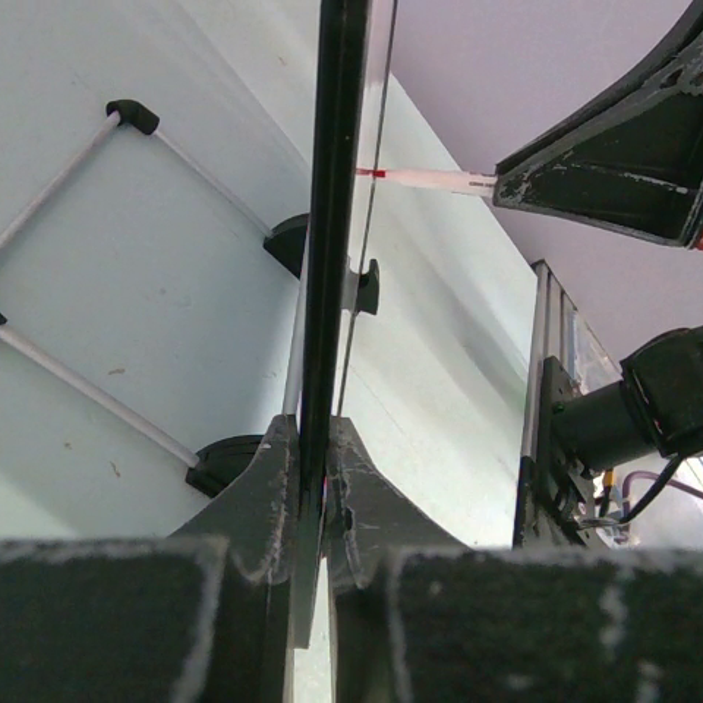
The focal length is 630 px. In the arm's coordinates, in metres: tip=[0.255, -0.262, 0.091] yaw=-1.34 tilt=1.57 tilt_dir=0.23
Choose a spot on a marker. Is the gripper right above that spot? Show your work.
Marker: pixel (473, 183)
Spot straight below the gripper: (114, 545)
Offset right in the picture ≈ 0.083 m
Offset up in the picture ≈ 0.165 m
Picture right, in the arm's axes = (cos(yaw), sin(yaw)) = (cos(-1.34), sin(-1.34)) = (0.229, -0.973)
Picture up, in the arm's axes = (-sin(yaw), cos(yaw)) = (0.973, 0.229)
Move = offset right · picture right + offset up · picture up = 0.083 · (0.229, -0.973) + 0.165 · (0.973, 0.229) = (0.180, -0.043) m
Target = tip + move = (0.255, -0.262) + (0.180, -0.043) = (0.435, -0.305) m
Distance to move = √(0.180² + (-0.043)²) = 0.185 m
Lined up (within 0.02 m)? 0.185 ≥ 0.02, so no
